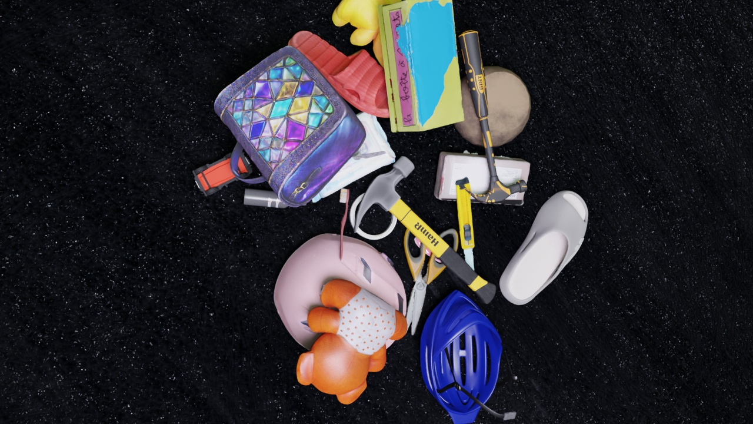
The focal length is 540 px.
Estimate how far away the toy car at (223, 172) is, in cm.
96.5
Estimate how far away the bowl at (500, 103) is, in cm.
106.7
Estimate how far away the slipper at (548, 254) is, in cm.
109.1
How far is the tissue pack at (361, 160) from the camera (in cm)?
100.1
